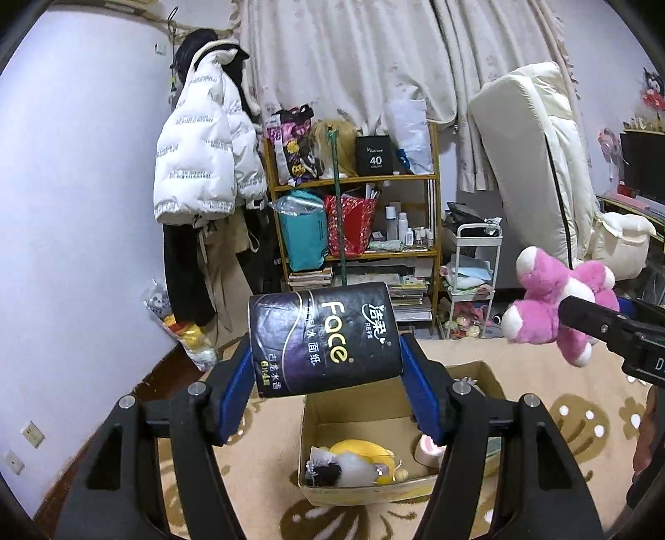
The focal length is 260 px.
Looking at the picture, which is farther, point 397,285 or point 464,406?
point 397,285

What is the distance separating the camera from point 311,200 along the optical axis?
983mm

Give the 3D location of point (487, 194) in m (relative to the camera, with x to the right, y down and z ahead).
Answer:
(0.805, -0.389, 1.079)

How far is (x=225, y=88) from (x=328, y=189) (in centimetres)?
61.5

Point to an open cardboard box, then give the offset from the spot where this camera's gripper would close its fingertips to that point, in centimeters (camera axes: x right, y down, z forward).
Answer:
(353, 407), offset (3.5, 15.4, 18.8)

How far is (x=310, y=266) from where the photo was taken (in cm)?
107.4

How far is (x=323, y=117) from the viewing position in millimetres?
1031

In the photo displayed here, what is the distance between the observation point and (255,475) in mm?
264

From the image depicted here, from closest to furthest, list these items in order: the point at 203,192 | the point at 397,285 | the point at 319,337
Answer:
the point at 319,337, the point at 203,192, the point at 397,285

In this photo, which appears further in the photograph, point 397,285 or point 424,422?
point 397,285

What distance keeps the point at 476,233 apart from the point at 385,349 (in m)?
0.901

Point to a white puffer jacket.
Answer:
(204, 158)

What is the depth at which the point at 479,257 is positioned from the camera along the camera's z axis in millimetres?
1075

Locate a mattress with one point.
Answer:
(536, 175)

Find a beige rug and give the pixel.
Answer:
(561,374)

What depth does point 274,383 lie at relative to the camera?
3.54 inches

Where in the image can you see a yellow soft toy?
[362,453]

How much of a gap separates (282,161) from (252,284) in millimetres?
553

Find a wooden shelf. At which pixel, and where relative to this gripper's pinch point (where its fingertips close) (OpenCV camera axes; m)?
(402, 254), offset (0.303, -0.105, 0.900)

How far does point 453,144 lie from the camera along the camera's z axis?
1.039 metres

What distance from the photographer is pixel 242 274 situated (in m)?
1.052

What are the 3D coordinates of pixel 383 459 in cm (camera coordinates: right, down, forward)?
(6.5, 22.1, 23.8)

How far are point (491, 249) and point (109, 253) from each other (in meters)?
1.711
